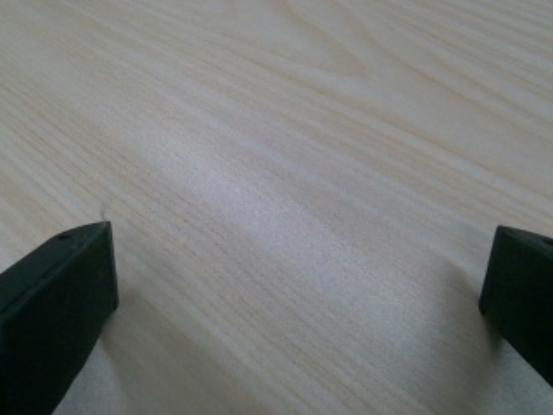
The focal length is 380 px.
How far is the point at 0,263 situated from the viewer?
99 mm

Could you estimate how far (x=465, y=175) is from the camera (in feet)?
0.387

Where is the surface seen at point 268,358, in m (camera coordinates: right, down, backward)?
(-0.002, 0.037, -0.091)

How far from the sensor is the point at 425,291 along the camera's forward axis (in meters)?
0.100

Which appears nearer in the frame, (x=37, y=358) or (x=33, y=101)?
(x=37, y=358)

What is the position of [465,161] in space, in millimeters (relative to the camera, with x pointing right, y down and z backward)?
(59, -14, -120)

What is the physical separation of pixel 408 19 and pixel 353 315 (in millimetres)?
120

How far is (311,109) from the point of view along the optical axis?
12.8cm

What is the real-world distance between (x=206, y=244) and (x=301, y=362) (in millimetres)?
39

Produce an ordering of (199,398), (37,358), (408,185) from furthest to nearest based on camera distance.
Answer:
(408,185)
(199,398)
(37,358)

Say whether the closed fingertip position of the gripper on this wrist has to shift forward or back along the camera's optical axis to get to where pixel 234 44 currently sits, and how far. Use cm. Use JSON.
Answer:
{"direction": "forward", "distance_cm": 2.9}

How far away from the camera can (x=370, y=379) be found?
0.090 metres

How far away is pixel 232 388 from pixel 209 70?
0.342 ft

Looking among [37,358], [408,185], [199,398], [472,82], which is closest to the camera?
[37,358]

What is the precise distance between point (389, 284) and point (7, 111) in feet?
0.440

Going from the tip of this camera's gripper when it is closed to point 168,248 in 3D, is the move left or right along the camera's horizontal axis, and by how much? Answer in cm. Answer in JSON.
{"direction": "left", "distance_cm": 3.4}

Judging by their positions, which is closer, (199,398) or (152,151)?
(199,398)

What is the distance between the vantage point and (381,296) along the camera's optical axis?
0.099m

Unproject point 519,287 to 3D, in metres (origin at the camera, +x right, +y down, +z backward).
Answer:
(0.048, 0.016, -0.076)

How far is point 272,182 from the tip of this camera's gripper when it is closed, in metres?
0.015

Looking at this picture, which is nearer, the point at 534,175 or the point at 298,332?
the point at 298,332

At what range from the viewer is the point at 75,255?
6.4 centimetres

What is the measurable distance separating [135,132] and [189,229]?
4.0cm

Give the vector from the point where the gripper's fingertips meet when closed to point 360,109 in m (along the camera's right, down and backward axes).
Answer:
(0.024, -0.040, -0.016)

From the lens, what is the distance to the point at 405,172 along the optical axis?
117mm

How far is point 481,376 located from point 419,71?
0.101 m

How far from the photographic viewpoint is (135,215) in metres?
0.107
